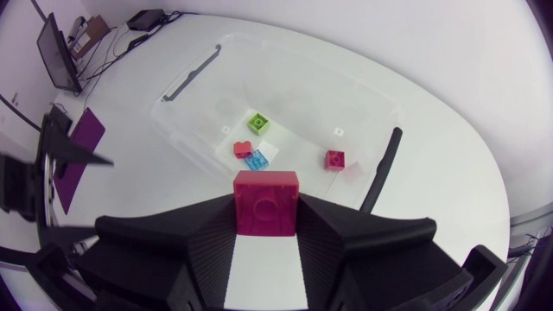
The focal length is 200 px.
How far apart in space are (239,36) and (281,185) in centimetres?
25.9

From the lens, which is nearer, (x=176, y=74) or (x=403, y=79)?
(x=403, y=79)

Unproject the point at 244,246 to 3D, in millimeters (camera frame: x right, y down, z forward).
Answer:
(-43, 177, 311)

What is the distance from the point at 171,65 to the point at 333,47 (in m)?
0.486

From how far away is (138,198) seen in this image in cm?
36.1

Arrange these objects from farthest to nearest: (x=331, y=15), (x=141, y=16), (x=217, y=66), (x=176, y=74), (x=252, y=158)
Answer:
(x=141, y=16)
(x=176, y=74)
(x=331, y=15)
(x=252, y=158)
(x=217, y=66)

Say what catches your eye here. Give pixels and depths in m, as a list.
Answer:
- dark red brick (266,193): 0.091 m

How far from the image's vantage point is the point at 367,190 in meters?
0.163

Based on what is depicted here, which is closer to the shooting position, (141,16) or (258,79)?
(258,79)

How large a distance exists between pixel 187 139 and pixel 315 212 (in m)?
0.178

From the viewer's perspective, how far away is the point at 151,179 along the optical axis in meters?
0.376

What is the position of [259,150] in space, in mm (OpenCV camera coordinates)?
(-17, 10, 378)

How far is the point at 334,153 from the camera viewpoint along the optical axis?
339 mm

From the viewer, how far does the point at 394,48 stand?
39.1cm

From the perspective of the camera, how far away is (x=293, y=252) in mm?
299

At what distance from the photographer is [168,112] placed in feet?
0.829

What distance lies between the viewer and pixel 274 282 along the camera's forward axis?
11.05 inches

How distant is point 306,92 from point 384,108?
11.7cm
